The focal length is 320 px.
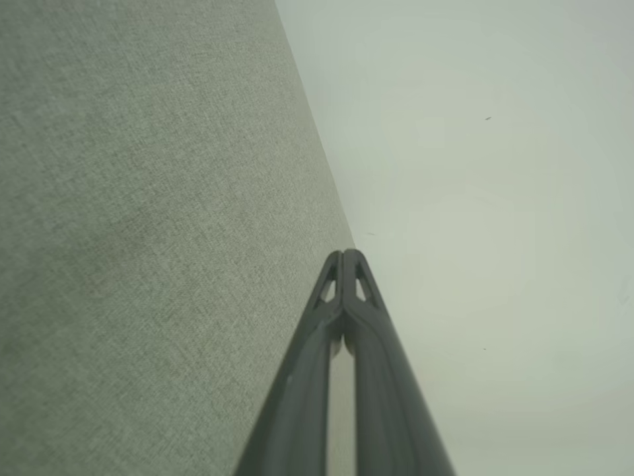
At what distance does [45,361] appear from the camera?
0.116 metres

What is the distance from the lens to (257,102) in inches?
11.68

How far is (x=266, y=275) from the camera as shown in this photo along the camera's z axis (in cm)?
24.1

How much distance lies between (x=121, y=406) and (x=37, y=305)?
54mm

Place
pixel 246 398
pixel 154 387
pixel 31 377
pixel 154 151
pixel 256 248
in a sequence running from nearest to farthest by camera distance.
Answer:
1. pixel 31 377
2. pixel 154 387
3. pixel 154 151
4. pixel 246 398
5. pixel 256 248

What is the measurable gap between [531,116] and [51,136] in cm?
49.4

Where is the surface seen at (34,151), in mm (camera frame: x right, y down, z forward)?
(-105, -32, 123)

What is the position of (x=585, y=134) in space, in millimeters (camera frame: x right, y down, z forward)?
(359, -139, 399)

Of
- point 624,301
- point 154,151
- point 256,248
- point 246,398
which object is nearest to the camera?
point 154,151

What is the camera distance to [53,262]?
0.123 meters

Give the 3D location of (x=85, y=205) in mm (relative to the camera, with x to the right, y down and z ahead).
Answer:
(-94, -13, 136)

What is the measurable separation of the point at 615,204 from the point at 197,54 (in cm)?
55.6

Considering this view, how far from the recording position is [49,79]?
0.433ft

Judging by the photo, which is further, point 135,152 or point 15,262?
point 135,152

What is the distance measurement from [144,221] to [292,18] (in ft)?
1.562

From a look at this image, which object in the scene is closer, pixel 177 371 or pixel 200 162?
pixel 177 371

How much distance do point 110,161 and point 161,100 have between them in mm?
54

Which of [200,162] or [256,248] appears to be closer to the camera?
[200,162]

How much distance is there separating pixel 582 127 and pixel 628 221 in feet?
0.540

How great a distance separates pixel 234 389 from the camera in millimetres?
190

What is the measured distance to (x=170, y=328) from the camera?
16.1cm

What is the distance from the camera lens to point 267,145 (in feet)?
0.964

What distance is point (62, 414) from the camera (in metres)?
0.118
